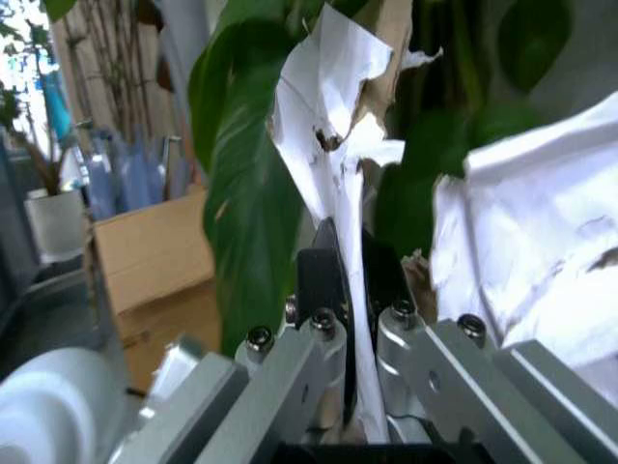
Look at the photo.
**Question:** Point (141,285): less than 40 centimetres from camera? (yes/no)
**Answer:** no

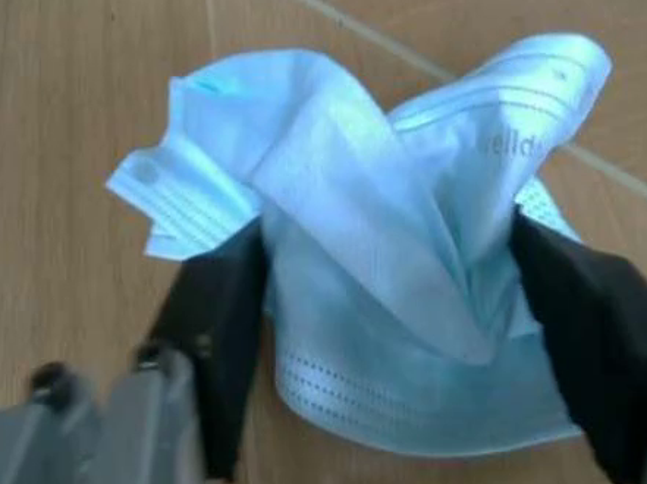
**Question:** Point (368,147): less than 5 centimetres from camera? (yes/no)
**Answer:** no

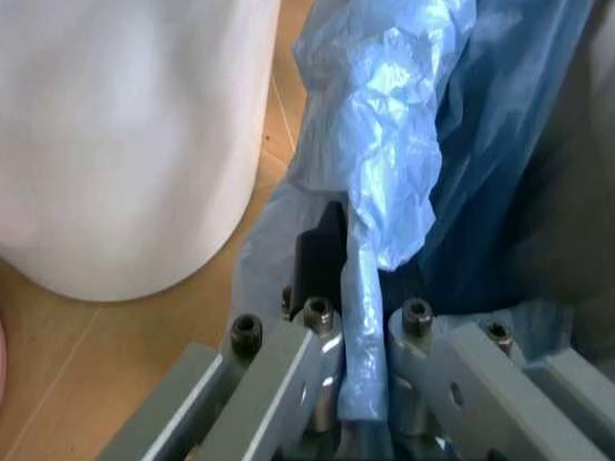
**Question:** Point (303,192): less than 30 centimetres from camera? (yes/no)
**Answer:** yes

